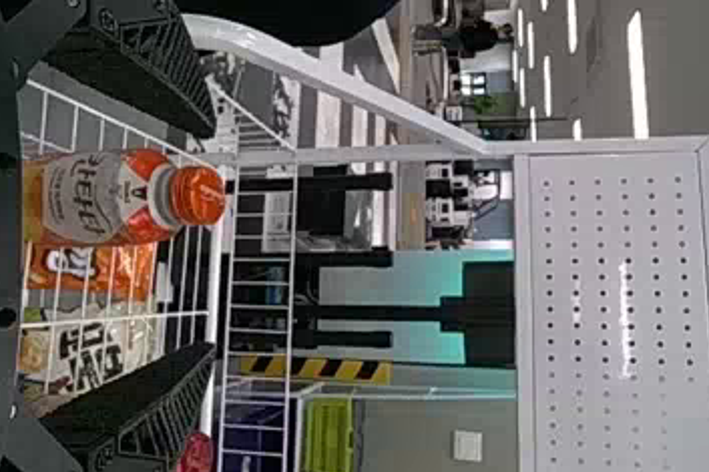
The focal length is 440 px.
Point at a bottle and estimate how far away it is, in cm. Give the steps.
Location: (105, 197)
Edge pixels: (123, 151), (123, 244)
Size in the image = 244 - 151 = 93 px
Actual size: about 5.8 cm
Depth = focal length * actual size / size in the image = 440 * 5.8 / 93 = 27.4 cm
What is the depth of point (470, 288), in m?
1.419
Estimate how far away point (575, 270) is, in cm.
43.0
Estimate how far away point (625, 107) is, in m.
3.934
